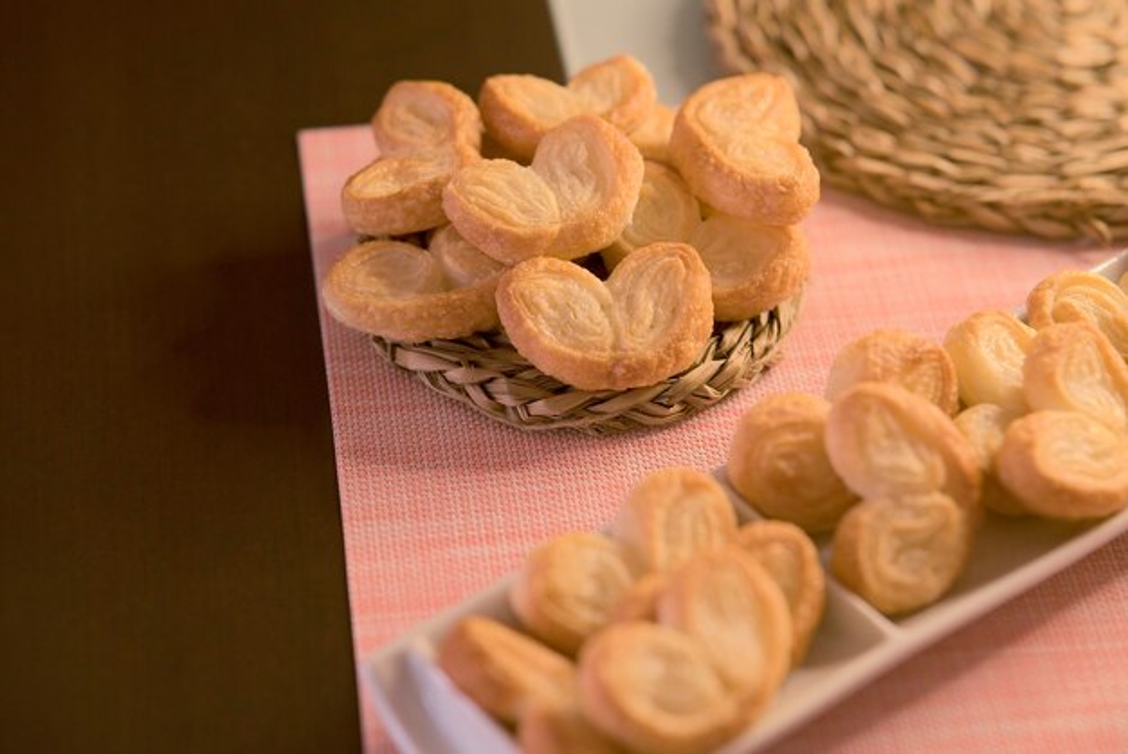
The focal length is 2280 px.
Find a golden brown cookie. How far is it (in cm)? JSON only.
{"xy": [609, 318], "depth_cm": 69.7}
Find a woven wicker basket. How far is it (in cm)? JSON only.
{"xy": [590, 410], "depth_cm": 70.6}
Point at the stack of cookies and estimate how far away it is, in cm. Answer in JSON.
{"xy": [579, 219], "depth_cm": 71.0}
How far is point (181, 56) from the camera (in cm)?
92.1
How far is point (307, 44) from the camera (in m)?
0.931
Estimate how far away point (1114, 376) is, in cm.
66.4
